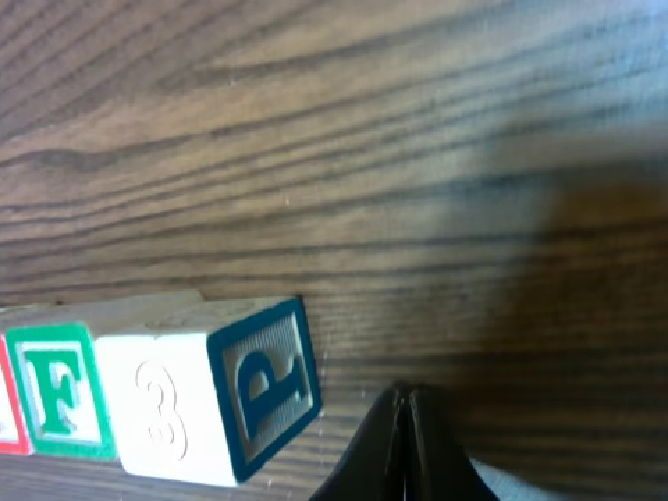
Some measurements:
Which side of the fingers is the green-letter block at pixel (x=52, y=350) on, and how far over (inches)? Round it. 3 to the left
